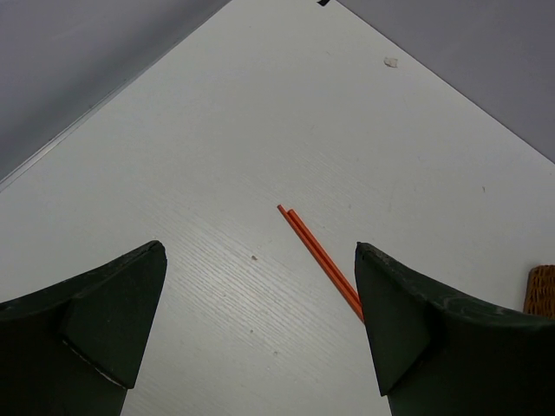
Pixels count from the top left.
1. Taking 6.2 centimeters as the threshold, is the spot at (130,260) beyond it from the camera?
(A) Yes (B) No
(A)
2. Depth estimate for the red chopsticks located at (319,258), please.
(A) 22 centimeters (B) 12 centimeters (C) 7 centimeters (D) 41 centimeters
(D)
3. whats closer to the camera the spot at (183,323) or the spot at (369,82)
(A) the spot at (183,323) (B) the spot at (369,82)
(A)
